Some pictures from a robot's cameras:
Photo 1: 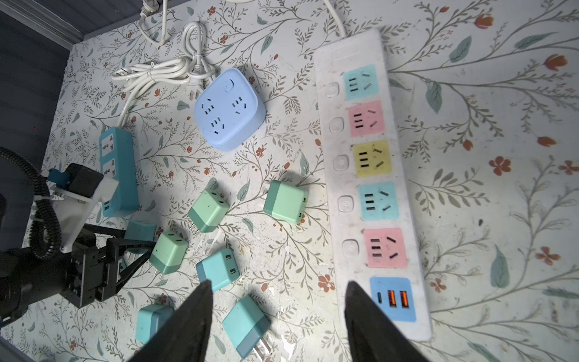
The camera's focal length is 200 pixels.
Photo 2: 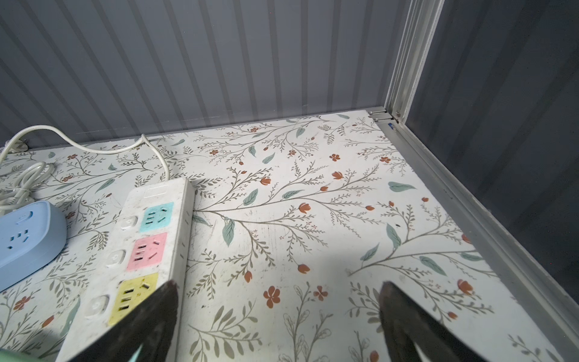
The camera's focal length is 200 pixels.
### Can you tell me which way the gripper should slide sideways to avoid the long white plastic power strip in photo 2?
right

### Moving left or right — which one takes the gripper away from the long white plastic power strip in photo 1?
left

